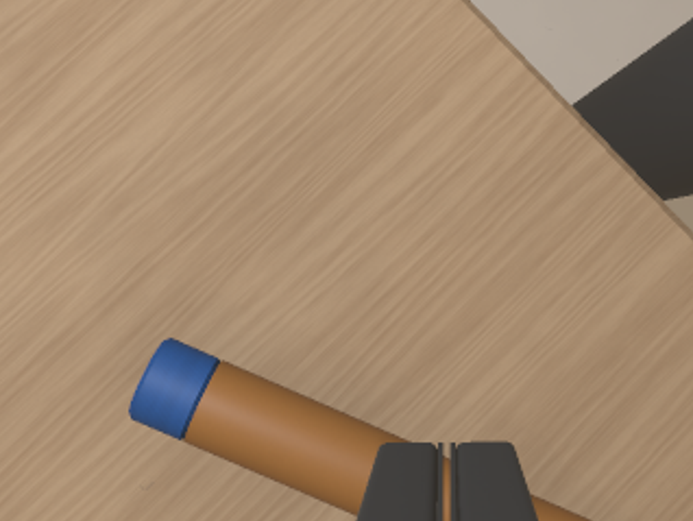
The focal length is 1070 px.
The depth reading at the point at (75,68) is 248 mm.
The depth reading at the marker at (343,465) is 229 mm.
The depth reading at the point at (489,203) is 248 mm.
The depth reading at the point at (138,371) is 248 mm.
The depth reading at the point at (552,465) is 247 mm.
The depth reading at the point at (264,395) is 232 mm.
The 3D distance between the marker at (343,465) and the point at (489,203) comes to 68 mm.
